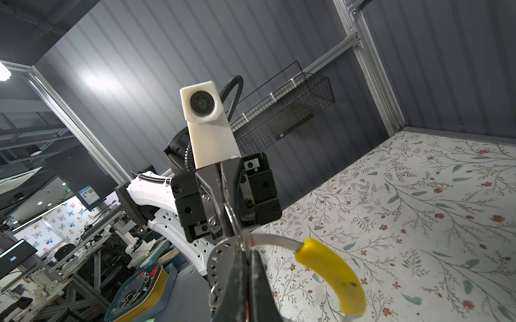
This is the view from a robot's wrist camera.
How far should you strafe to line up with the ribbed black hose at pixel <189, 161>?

Estimate: 7.6cm to the left.

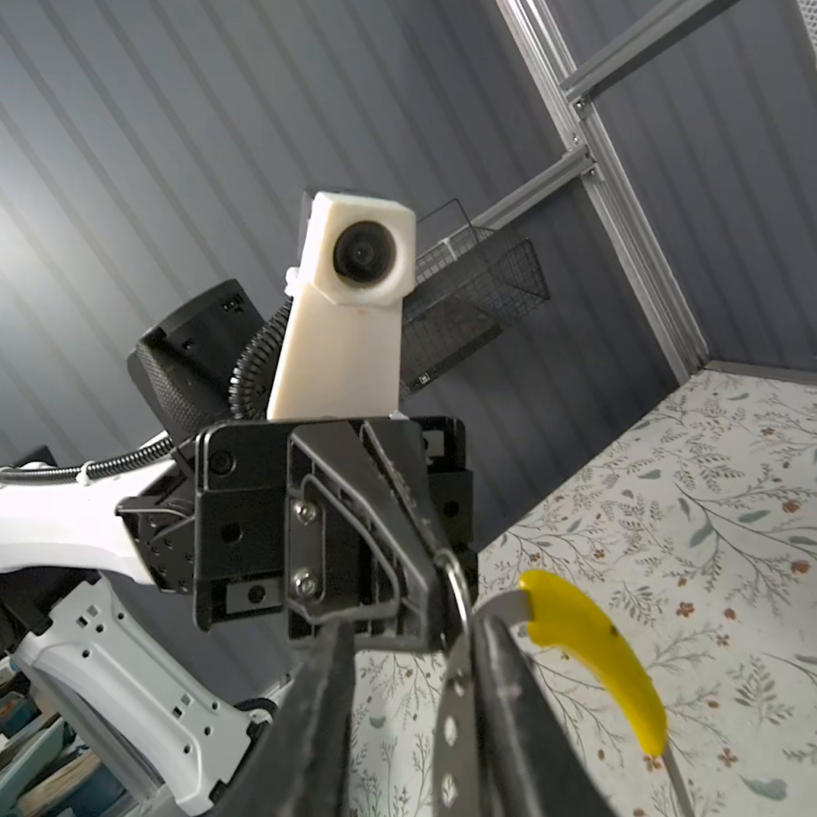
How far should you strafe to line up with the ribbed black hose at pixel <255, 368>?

Estimate: 6.4cm to the left.

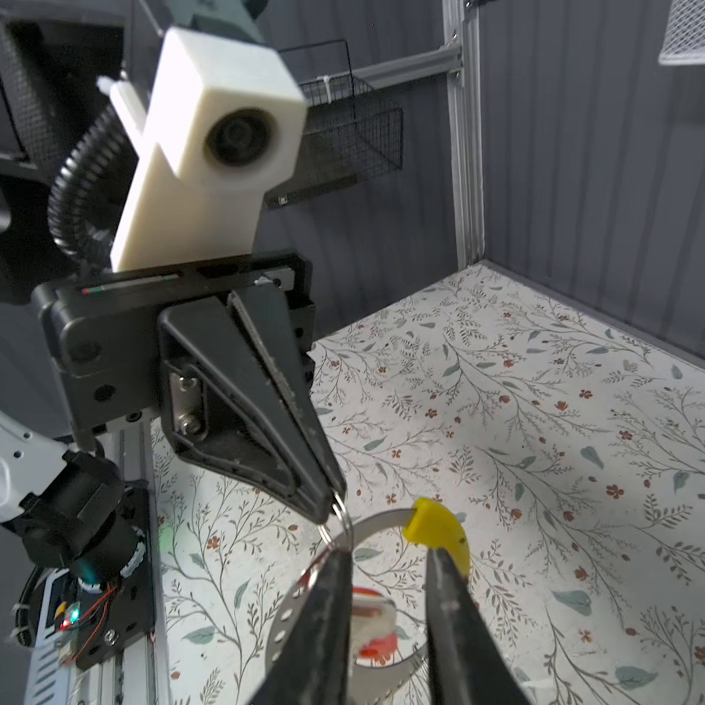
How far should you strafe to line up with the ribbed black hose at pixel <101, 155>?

Estimate: 9.6cm to the left.

